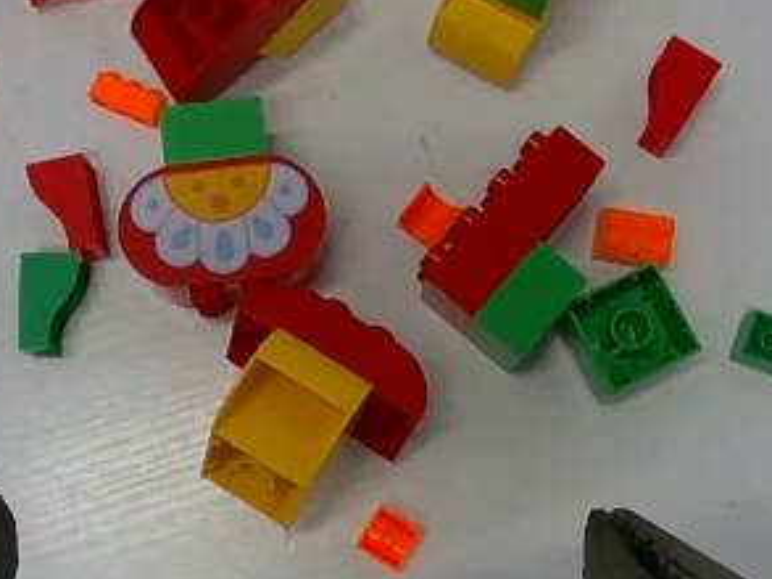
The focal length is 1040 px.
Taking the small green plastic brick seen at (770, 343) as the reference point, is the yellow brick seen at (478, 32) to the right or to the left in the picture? left
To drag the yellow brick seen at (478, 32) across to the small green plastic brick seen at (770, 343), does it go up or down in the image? down
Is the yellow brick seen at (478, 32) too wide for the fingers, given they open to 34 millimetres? No
